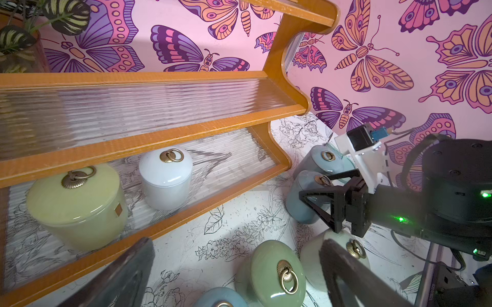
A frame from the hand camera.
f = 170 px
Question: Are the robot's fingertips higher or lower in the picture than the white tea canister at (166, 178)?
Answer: The robot's fingertips are lower in the picture.

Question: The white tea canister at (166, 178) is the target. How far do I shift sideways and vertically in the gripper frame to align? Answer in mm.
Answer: The sideways and vertical offset from the gripper's axis to the white tea canister at (166, 178) is 99 millimetres left and 51 millimetres down.

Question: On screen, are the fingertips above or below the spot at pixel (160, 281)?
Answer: In the camera image, the fingertips are above the spot at pixel (160, 281).

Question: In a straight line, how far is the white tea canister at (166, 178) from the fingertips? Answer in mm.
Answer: The white tea canister at (166, 178) sits 173 millimetres from the gripper's fingertips.

